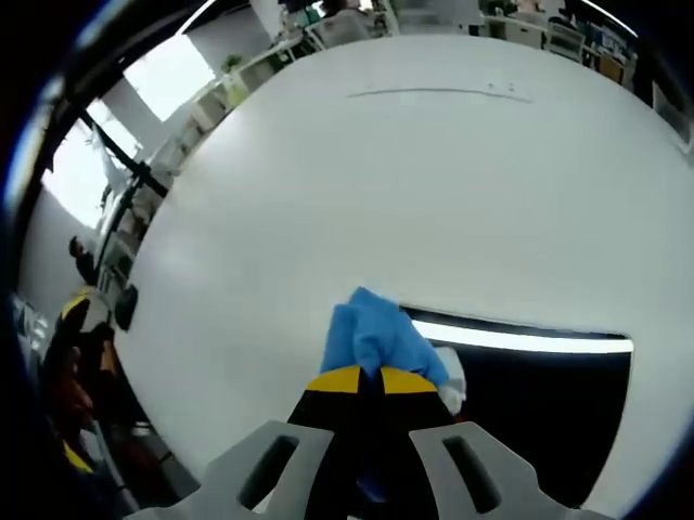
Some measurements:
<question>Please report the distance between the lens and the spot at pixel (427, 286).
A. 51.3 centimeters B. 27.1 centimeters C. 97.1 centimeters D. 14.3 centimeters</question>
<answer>D</answer>
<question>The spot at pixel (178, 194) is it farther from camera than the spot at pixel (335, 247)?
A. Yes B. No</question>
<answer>A</answer>
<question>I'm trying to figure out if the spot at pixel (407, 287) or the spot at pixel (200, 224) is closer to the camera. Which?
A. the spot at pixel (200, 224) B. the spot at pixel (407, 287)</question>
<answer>B</answer>
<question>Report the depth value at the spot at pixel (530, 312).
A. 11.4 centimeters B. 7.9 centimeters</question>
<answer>A</answer>
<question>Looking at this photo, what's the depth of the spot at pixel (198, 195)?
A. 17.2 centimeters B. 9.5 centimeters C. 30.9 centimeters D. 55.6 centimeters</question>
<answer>C</answer>
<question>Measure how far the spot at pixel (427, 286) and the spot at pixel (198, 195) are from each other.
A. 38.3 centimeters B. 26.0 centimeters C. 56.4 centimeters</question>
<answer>A</answer>
